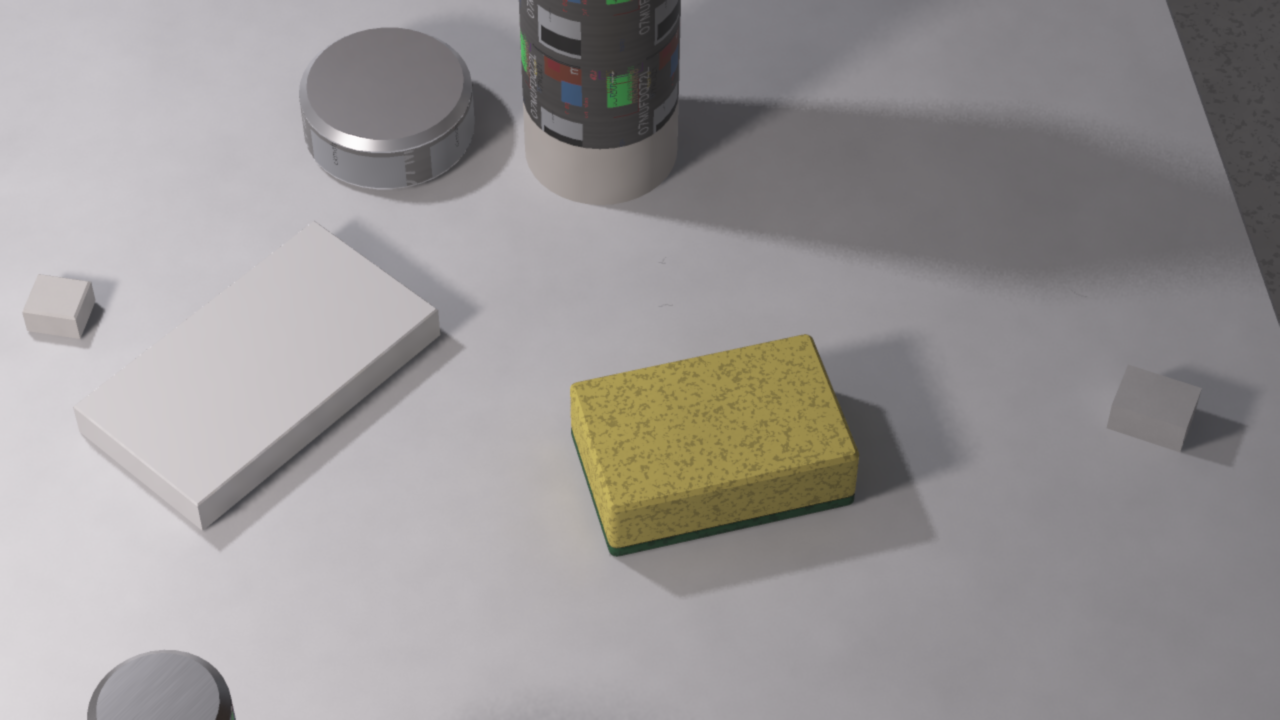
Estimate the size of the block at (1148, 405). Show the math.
True span ~ 3.5 cm
Endpoints: (1116, 395), (1191, 420)
Apparent span = sqrt((1191 - 1116)**2 + (420 - 395)**2) = 79 px
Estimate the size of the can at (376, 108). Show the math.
True span ~ 8.3 cm
Endpoints: (302, 118), (472, 97)
Apparent span = sqrt((472 - 302)**2 + (118 - 97)**2) = 171 px
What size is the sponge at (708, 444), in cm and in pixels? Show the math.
True span ~ 11.8 cm
Endpoints: (583, 472), (843, 414)
Apparent span = sqrt((843 - 583)**2 + (472 - 414)**2) = 266 px
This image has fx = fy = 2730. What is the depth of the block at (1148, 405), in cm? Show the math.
Distance from the camera = focal length * true span / apparent span = 2730 * 3.5 / 79 = 120.9 cm
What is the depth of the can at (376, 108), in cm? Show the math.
Distance from the camera = focal length * true span / apparent span = 2730 * 8.3 / 171 = 132.5 cm
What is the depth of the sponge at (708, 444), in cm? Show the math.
Distance from the camera = focal length * true span / apparent span = 2730 * 11.8 / 266 = 121.1 cm
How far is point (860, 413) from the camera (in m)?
1.255
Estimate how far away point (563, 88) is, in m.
1.277
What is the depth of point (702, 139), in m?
1.362
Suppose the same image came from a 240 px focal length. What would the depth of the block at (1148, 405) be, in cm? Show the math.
Distance from the camera = focal length * true span / apparent span = 240 * 3.5 / 79 = 10.6 cm
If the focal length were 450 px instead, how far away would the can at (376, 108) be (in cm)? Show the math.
Distance from the camera = focal length * true span / apparent span = 450 * 8.3 / 171 = 21.8 cm
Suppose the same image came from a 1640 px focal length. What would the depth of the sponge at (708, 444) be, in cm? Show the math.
Distance from the camera = focal length * true span / apparent span = 1640 * 11.8 / 266 = 72.8 cm
